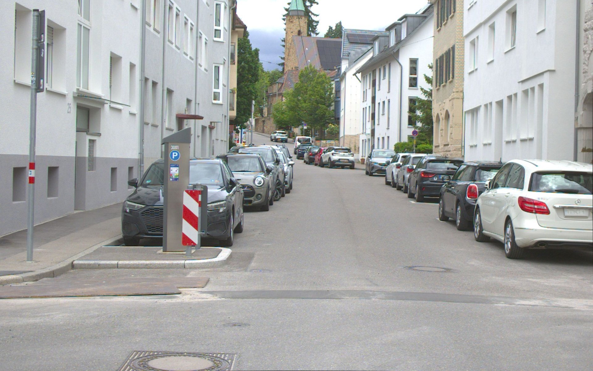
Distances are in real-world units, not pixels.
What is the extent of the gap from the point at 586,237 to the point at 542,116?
665 inches

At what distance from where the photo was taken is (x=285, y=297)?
11126 millimetres

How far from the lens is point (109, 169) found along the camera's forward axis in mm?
23868

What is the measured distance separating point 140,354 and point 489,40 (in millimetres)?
36500

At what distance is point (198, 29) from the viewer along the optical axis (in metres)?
40.0

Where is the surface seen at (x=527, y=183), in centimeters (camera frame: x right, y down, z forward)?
(357, 2, 1626)

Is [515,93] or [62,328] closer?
[62,328]

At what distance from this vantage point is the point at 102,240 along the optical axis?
16.8m

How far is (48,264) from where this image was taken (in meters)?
13.7

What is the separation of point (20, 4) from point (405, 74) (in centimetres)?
6236

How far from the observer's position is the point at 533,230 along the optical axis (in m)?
15.8

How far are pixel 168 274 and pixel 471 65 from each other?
39.6 meters

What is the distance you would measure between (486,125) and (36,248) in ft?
101

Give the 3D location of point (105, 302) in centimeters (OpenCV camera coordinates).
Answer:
(-191, 121, 1068)

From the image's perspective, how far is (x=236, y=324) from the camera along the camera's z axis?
9.26m

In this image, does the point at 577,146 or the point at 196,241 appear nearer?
the point at 196,241

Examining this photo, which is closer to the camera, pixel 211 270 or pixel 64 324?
pixel 64 324

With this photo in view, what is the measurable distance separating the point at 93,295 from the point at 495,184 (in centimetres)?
921

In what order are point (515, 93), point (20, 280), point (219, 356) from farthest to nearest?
point (515, 93)
point (20, 280)
point (219, 356)

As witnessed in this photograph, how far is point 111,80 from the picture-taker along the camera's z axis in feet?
78.5

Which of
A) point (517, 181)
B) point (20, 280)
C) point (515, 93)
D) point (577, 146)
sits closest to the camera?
point (20, 280)

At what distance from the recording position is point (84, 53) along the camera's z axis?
2139cm

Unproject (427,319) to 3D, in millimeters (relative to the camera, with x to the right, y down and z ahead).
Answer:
(1250, 1279, 9914)
